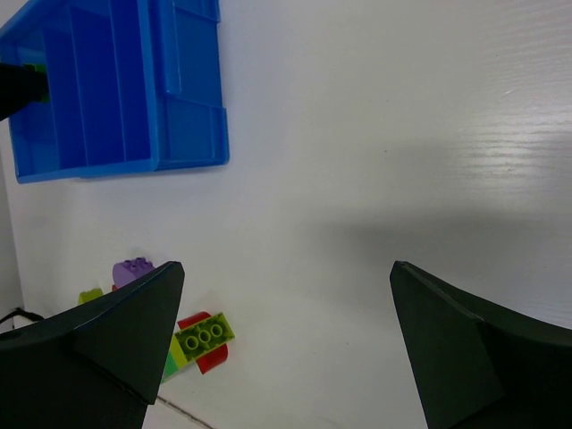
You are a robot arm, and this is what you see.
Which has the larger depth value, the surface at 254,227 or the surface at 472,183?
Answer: The surface at 254,227
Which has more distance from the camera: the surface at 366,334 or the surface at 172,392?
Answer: The surface at 172,392
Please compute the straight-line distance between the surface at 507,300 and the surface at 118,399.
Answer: 221 millimeters
